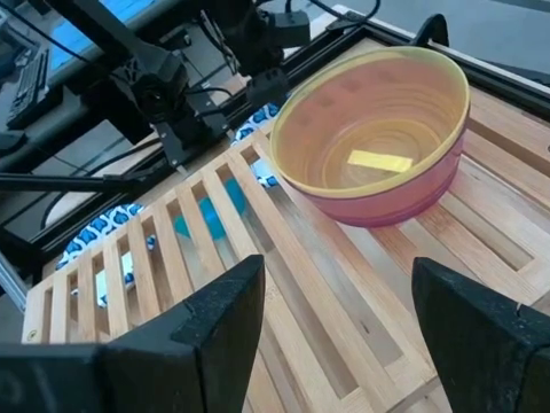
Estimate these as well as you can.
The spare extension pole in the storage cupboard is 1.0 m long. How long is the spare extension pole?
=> 1.0 m
Range to pixel (464, 283)? In centimeters, please. A rough figure will do. Answer in a sentence.
=> The depth of pixel (464, 283) is 8cm.
Estimate the distance from the camera to the point at (375, 131). In centimeters, please. A rough figure will do. Answer in a sentence.
=> Along the camera's viewing axis, the point at (375, 131) is 26cm out.
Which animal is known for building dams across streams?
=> The beaver
Please tell me the depth of pixel (426, 185) as seen from the camera. In centimeters, please. A rough figure will do. Answer in a sentence.
=> Pixel (426, 185) sits 19cm from the camera.
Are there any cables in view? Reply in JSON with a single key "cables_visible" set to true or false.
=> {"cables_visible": true}
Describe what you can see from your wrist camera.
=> A pink, see-through bowl with a yellowish rim and a yellow strip in it sits on a slatted rack, with the dark tips of a gripper in the foreground. Something teal and some blue-and-white patterned items show through and behind the slats. Black robotic equipment and cables are in the background.
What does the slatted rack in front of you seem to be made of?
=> It seems to be made of light-coloured wood.
